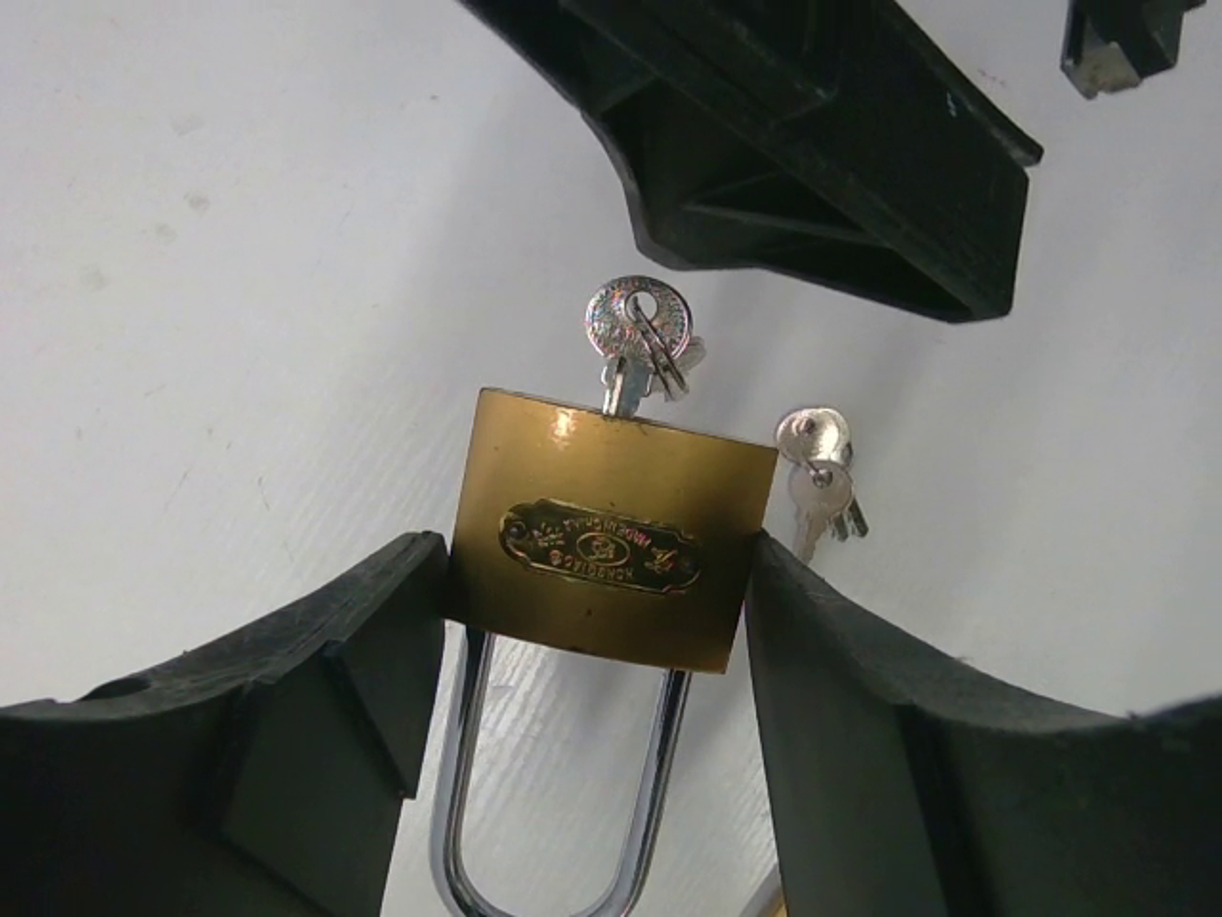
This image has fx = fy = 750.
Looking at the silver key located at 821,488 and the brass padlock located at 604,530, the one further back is the silver key.
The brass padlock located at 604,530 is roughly 6 centimetres across.
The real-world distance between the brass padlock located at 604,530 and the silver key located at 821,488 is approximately 12 centimetres.
